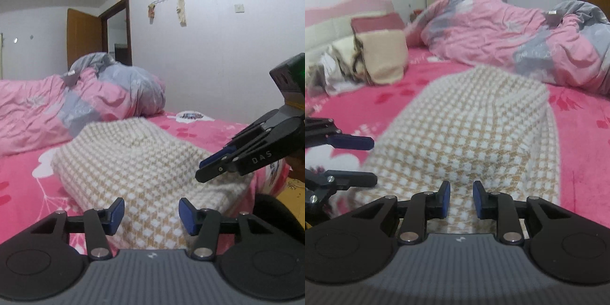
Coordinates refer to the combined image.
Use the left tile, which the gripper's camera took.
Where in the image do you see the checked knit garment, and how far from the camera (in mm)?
(141, 164), 240 mm

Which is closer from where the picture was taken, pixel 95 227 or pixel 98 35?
pixel 95 227

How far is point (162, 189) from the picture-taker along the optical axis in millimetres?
204

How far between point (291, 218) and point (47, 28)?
10.357 feet

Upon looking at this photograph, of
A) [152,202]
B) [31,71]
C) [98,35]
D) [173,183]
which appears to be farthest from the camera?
[98,35]

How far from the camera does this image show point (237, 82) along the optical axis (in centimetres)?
129.2

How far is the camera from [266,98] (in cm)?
115.7

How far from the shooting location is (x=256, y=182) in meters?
0.308

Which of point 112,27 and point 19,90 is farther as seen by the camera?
point 112,27

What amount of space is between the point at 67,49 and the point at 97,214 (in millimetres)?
2655

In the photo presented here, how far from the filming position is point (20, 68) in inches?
68.77

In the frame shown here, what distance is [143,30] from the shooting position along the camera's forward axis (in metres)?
1.801

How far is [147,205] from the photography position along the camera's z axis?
0.595ft

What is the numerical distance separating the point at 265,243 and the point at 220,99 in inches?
63.32

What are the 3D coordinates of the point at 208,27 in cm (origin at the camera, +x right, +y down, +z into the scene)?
(52.2, -116.4, 125.6)

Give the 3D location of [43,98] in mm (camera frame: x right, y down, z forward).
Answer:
(-581, -298, 775)

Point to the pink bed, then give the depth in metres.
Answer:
(9, 188), 0.324 metres

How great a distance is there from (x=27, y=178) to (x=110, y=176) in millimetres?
313

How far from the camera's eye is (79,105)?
26.40 inches
